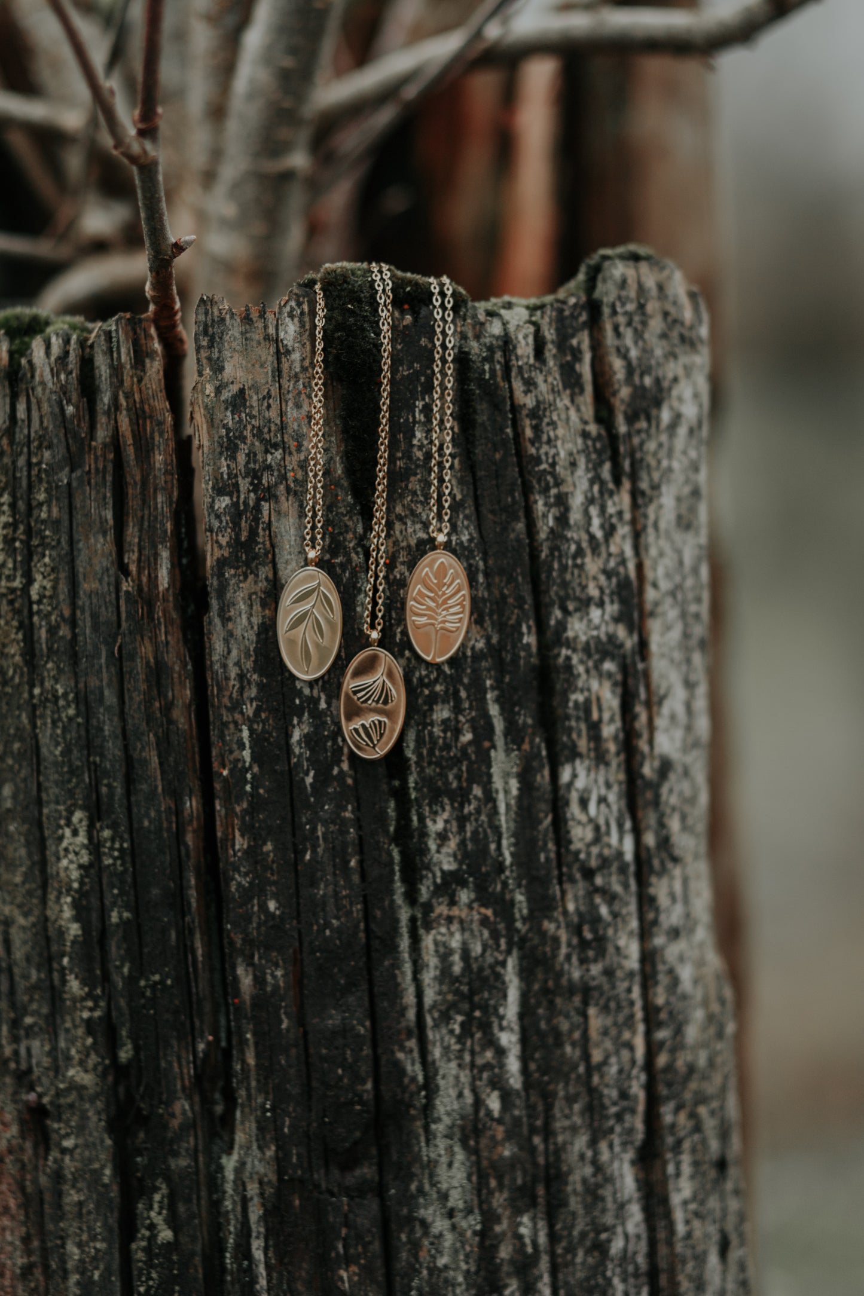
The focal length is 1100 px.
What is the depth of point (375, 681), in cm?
22.3
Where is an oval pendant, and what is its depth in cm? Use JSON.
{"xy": [438, 605], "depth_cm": 22.4}
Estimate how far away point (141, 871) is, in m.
0.229
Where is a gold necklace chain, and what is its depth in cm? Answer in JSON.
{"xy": [384, 457], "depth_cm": 22.3}
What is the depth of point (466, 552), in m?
0.229
